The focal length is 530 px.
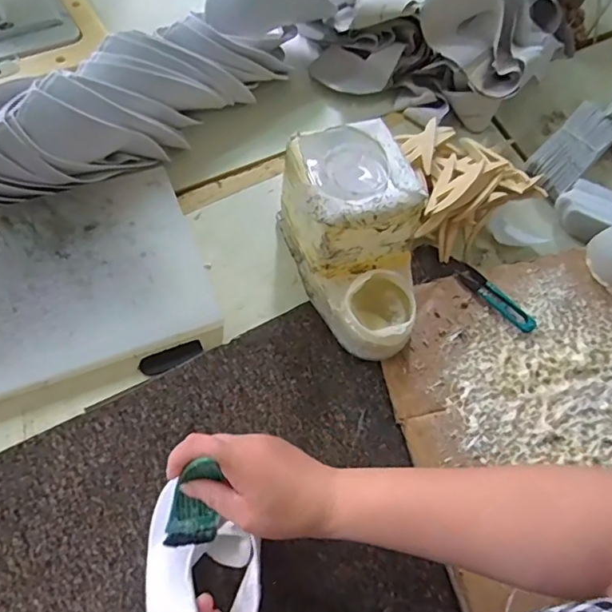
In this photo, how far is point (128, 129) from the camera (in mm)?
554

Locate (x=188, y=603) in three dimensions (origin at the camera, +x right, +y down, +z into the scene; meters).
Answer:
(-0.089, 0.228, 0.396)

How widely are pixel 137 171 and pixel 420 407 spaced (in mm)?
391

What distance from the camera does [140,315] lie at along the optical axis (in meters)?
0.531

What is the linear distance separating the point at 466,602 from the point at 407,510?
0.528ft

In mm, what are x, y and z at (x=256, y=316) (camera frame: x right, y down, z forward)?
(-52, 12, 558)

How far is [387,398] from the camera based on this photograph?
535mm

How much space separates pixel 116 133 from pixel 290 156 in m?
0.185

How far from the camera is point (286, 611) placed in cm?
44.2

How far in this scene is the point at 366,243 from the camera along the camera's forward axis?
1.676ft

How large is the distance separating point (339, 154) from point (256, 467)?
30.2 cm

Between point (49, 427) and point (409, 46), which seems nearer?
point (49, 427)

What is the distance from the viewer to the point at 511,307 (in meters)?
0.572

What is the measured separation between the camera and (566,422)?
534mm

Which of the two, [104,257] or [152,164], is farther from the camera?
[152,164]

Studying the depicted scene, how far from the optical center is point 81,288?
522 mm

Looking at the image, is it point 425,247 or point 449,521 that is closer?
point 449,521

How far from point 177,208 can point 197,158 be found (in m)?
0.113

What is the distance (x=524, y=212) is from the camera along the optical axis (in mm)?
668

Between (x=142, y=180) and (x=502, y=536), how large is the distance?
475mm

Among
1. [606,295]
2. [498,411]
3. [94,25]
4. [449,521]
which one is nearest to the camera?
[449,521]

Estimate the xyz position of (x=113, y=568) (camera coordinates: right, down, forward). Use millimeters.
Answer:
(-164, 223, 439)

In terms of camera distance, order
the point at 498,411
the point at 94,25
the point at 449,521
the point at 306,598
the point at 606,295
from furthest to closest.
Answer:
1. the point at 94,25
2. the point at 606,295
3. the point at 498,411
4. the point at 306,598
5. the point at 449,521
